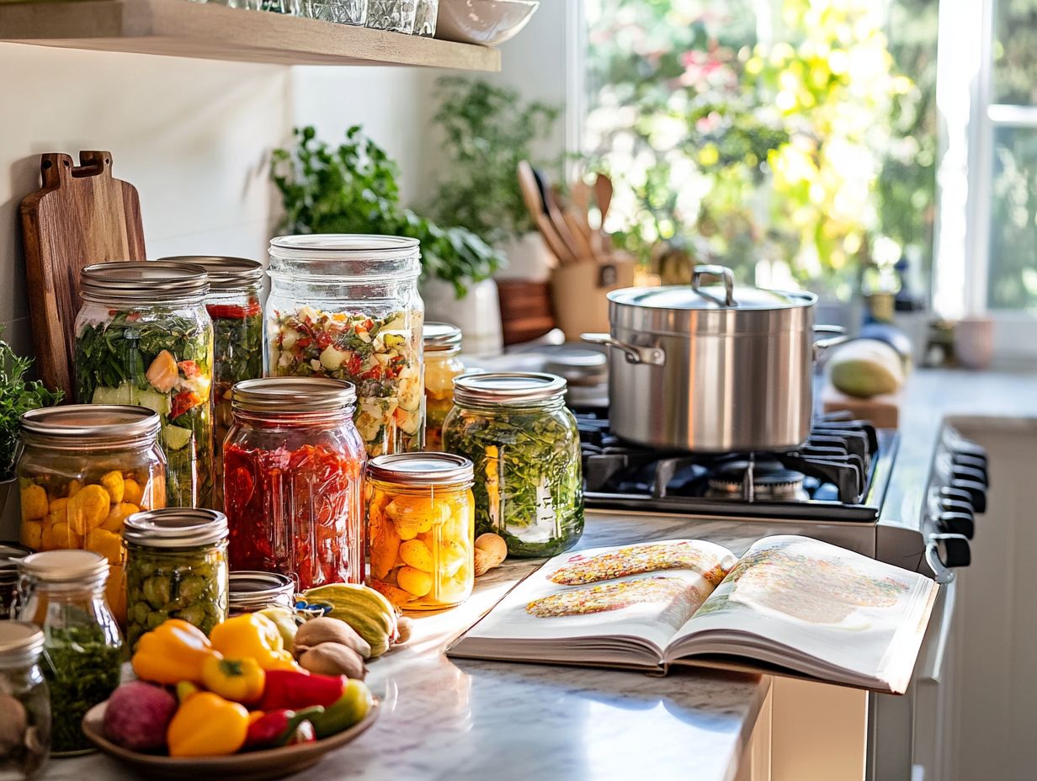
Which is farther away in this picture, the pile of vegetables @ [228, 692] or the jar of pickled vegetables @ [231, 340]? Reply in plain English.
I think the jar of pickled vegetables.
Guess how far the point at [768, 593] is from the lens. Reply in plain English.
Depth: 5.1 feet.
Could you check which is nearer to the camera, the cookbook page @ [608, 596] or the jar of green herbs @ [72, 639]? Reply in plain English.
the jar of green herbs
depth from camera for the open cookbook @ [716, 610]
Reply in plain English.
It's roughly 5.0 feet from the lens.
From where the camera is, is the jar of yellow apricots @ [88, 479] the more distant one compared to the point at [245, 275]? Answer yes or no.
no
